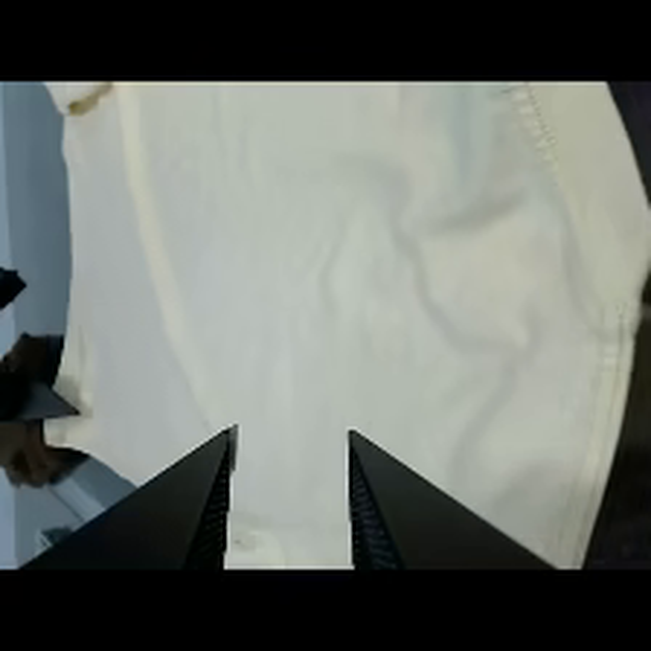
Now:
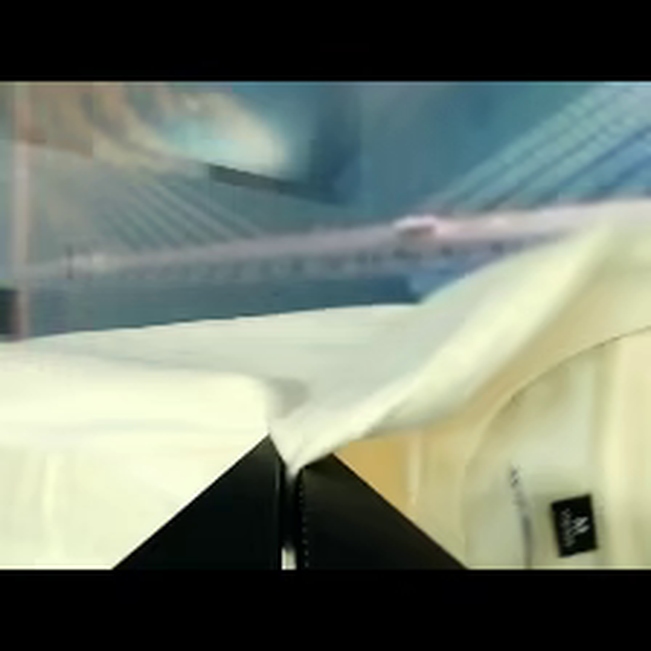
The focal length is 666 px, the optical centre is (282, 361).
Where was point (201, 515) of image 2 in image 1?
on the gripper
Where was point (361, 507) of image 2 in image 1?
on the gripper
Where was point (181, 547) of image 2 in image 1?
on the gripper
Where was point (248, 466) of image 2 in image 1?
on the gripper
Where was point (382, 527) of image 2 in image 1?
on the gripper
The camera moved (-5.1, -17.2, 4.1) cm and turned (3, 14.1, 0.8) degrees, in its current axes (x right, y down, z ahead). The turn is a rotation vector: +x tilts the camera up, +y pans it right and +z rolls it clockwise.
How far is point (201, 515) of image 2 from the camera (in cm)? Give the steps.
Same point in image 1: it moves with the camera, so can't triangulate
Depth: about 14.1 cm
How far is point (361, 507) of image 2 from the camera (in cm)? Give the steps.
Same point in image 1: it moves with the camera, so can't triangulate
Depth: about 14.7 cm
